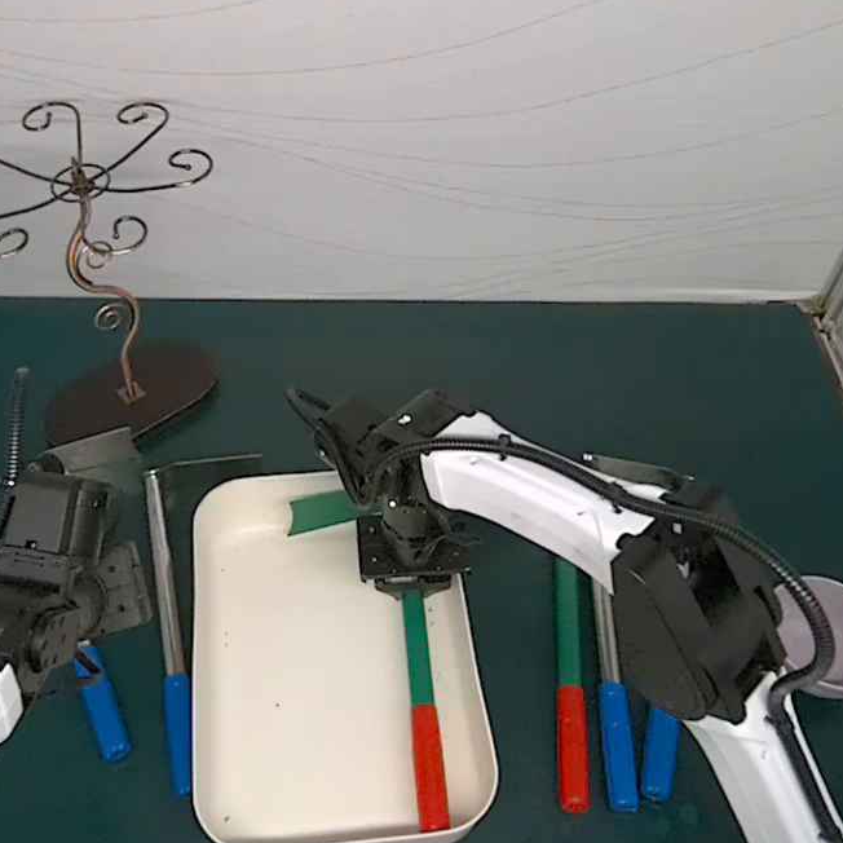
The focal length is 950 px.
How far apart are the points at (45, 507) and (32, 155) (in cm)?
44.4
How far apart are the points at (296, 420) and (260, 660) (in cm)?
26.2
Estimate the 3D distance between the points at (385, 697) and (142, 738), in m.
0.229
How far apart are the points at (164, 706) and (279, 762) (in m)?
0.121
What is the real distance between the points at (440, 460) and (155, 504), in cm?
44.1
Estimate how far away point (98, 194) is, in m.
0.895
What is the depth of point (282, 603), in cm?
97.0
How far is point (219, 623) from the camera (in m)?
0.950
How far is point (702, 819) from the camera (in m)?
0.838
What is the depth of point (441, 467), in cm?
68.6
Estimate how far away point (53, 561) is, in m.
0.619
